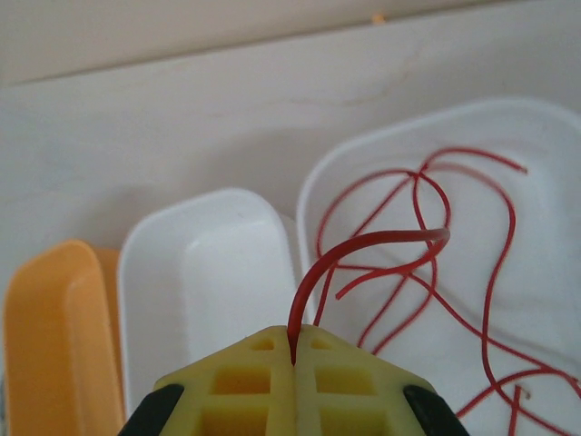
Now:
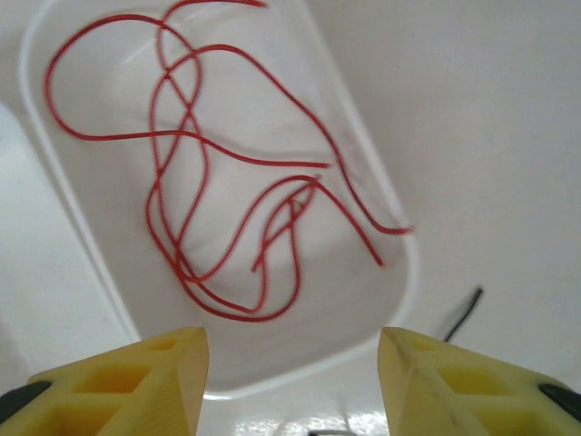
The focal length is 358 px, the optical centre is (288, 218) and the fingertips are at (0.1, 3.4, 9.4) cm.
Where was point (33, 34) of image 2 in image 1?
[318, 179]
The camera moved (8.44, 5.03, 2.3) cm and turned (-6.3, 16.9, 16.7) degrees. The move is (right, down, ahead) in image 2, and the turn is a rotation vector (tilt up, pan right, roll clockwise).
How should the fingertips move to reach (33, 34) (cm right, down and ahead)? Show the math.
Same point in image 1: (318, 179)
Lens distortion: small
With the camera's turn undone = (318, 179) rotated by (6.3, -16.9, -16.7) degrees = (193, 146)
Shift in x = 193 - 33 = 160 px
Pixels from centre = 193 - 288 = -95 px
Depth = (focal length * move right - pixels from centre * move ahead) / shift = (358 * 8.44 - (-95) * 2.3) / 160 = (3021.52 - (-218.5)) / 160 = 3240.02 / 160 = 20.3 cm
Right of the camera ≈ -14.7 cm
Down from the camera ≈ -10.6 cm
From the fingertips = (right, down, depth) - fingertips = (-14.7, -10.6, 20.3) - (0.1, 3.4, 9.4) = (-14.8, -14.0, 10.9) cm
If I closed now, would that point be between the fingertips? no
